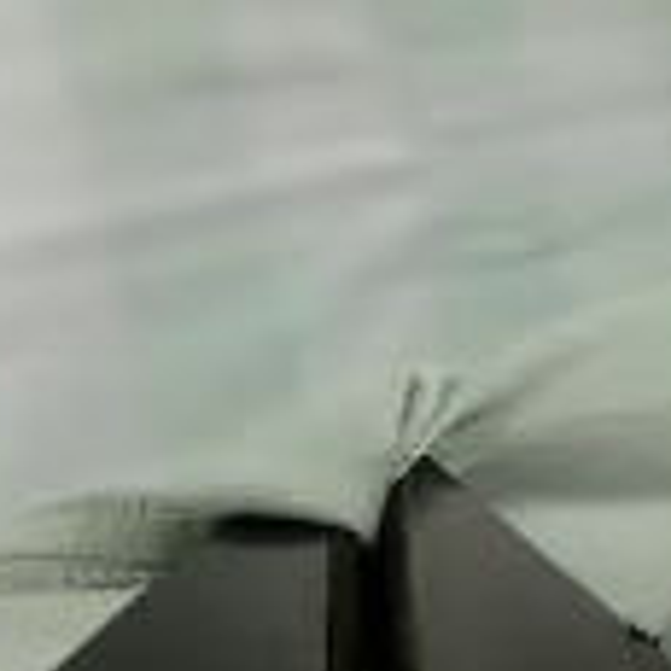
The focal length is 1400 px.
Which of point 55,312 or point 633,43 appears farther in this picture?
point 633,43

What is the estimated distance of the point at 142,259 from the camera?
32.8 centimetres

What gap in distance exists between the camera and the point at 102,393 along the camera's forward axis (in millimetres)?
324

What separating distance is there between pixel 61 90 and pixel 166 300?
0.05 meters

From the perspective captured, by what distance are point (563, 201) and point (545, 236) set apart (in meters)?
0.01

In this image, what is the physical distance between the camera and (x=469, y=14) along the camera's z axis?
1.178ft

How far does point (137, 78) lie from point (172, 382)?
7.2 centimetres

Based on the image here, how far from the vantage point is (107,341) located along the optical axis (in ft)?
1.07

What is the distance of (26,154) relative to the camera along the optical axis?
32.0cm

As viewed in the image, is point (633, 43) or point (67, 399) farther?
point (633, 43)

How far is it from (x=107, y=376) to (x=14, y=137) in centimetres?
5.8

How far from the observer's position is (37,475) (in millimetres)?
319

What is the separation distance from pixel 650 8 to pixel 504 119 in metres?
0.06

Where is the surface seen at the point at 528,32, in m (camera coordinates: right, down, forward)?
(0.051, -0.080, 0.365)

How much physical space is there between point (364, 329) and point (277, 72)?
0.07 metres

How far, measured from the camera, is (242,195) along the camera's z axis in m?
0.34

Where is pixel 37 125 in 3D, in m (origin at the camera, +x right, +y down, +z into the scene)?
(-0.068, -0.048, 0.321)

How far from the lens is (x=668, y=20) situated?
1.246ft

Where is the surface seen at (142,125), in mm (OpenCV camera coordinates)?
(-45, -49, 329)

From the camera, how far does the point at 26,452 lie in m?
0.32
